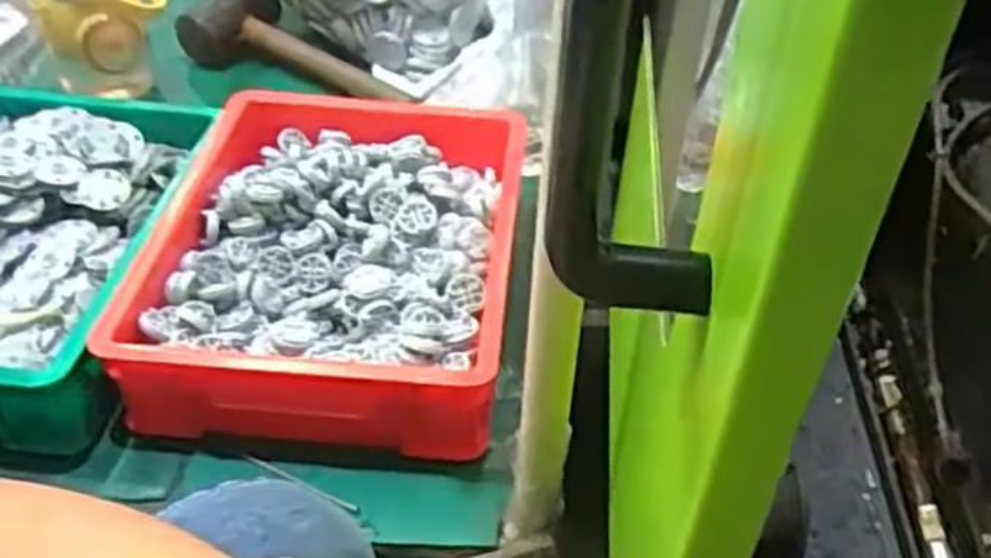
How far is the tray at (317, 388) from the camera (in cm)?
74.4
